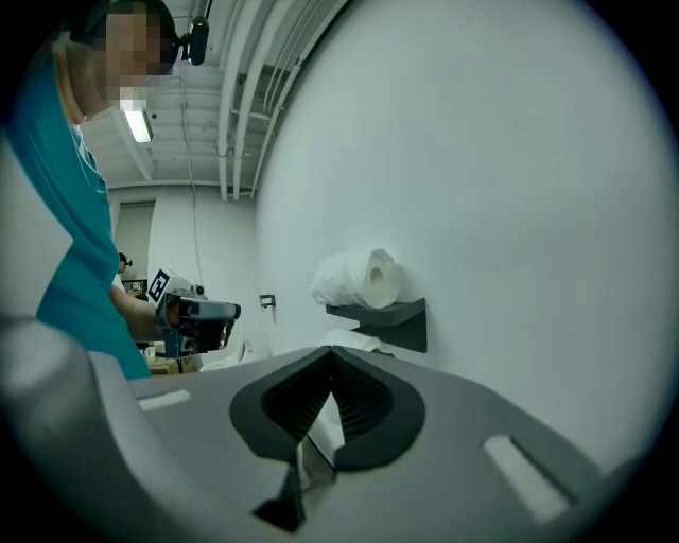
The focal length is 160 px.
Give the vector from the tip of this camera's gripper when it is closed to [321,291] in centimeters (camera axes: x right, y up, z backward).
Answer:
(-2.2, 1.4, -17.3)

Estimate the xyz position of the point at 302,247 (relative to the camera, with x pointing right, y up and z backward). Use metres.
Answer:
(-0.146, 0.089, -0.648)

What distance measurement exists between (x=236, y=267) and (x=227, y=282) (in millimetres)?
229

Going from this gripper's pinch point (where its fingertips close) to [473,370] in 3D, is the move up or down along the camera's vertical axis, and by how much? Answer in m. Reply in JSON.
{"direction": "down", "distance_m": 0.093}

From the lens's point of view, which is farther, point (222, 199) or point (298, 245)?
point (222, 199)

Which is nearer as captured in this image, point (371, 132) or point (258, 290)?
point (371, 132)

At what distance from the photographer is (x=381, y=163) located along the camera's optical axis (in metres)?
0.30

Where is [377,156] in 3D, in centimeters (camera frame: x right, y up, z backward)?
(8.5, 24.8, -30.6)

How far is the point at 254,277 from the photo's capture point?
205.4 centimetres

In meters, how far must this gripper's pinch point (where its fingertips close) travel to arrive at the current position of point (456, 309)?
0.20

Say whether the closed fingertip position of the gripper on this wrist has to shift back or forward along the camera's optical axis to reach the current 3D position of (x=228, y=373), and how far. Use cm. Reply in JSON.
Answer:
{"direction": "back", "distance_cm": 4.8}

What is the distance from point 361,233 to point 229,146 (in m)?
1.88

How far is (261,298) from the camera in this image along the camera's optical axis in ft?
3.90

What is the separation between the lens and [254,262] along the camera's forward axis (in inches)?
82.29

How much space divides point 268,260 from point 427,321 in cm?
127.6

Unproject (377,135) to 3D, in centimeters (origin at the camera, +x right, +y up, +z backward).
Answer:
(8.8, 30.5, -29.8)

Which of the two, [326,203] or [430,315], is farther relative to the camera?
[326,203]

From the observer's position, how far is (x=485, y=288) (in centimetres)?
16.6

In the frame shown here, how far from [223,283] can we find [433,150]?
237.6 cm

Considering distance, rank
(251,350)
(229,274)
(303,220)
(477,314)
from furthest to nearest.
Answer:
(229,274) → (251,350) → (303,220) → (477,314)

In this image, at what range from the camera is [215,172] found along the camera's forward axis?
69.07 inches

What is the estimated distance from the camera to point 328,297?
269 millimetres

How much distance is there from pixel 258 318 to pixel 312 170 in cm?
199.7

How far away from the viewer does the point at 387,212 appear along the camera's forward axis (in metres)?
0.30

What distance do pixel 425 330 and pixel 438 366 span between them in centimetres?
6.5

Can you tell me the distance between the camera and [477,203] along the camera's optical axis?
16.6cm

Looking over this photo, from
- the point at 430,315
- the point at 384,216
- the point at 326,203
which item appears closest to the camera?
the point at 430,315
